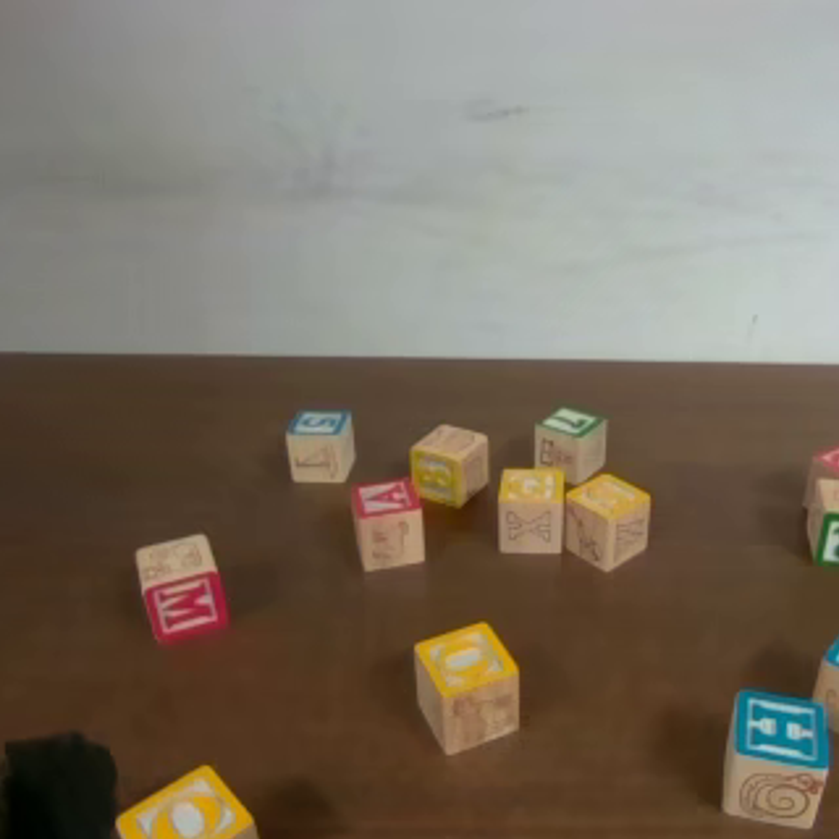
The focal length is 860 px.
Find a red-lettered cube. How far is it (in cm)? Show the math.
Pixel: (182, 593)
Endpoints: (168, 543), (195, 636)
Size in the image = √((195 - 168)² + (636 - 543)²) = 97 px
Physical size ≈ 4.1 cm
Depth = focal length · physical size / size in the image = 860 · 4.1 / 97 = 36.4 cm
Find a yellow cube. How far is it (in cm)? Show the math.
Pixel: (462, 664)
Endpoints: (450, 632), (486, 739)
Size in the image = √((486 - 450)² + (739 - 632)²) = 113 px
Physical size ≈ 4.1 cm
Depth = focal length · physical size / size in the image = 860 · 4.1 / 113 = 31.2 cm
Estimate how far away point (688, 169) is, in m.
0.55
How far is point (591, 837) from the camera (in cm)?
28.1
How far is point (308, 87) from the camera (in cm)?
53.5
